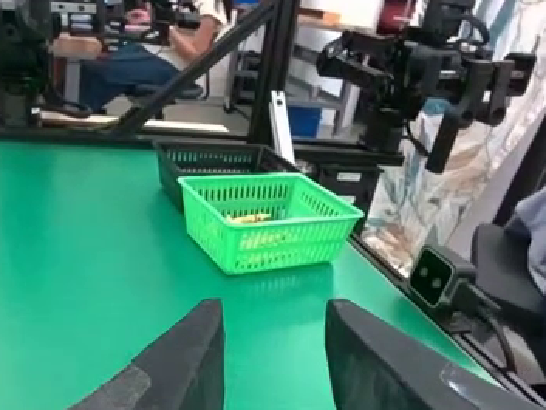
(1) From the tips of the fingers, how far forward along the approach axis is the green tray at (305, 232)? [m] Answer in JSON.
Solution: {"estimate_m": 0.345}
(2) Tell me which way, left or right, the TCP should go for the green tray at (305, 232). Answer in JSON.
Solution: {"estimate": "right"}
